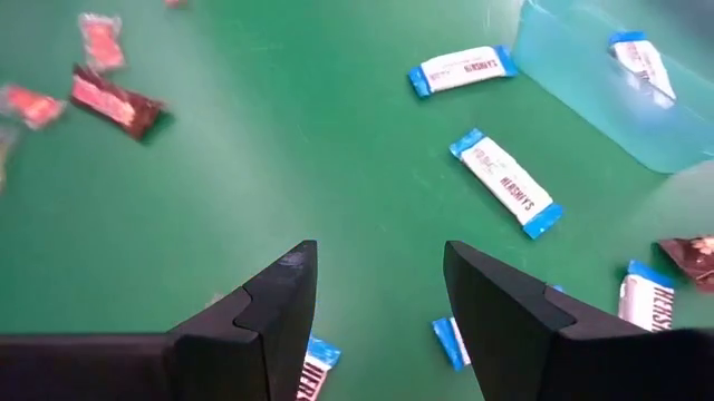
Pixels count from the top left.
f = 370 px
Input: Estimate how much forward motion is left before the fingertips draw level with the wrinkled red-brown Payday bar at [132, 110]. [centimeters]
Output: Still 22.5 centimeters.
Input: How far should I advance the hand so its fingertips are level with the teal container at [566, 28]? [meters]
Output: Roughly 0.201 meters.
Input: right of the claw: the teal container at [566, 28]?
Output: Yep
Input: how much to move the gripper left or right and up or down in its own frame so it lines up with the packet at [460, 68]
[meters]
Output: To line the gripper up with the packet at [460, 68] in its own frame, it should move 0.083 meters to the right and 0.052 meters up.
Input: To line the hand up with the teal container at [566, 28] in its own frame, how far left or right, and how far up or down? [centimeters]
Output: You'd move 14.6 centimeters to the right and 8.1 centimeters up.
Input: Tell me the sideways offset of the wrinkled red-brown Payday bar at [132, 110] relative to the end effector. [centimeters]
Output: About 20.6 centimeters to the left, I think.
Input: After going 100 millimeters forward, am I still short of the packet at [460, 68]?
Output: Yep
